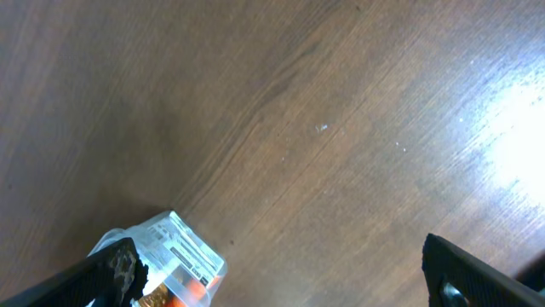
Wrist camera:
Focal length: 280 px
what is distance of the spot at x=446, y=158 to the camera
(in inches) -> Roughly 11.0in.
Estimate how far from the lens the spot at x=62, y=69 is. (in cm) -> Its depth is about 36.3cm.
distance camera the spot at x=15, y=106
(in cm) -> Roughly 39.0cm.
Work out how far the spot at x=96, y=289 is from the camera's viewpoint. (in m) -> That's 0.068m.
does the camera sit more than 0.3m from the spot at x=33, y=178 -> yes
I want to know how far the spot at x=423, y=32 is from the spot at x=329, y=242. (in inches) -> My estimate is 9.5in.
